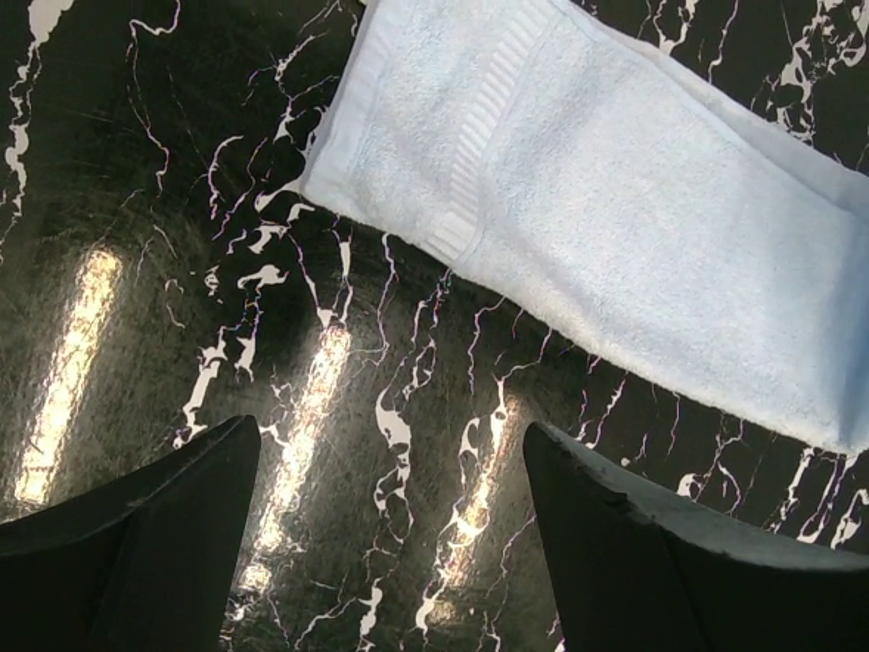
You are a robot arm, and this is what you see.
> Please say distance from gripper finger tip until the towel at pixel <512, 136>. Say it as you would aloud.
twenty-one centimetres
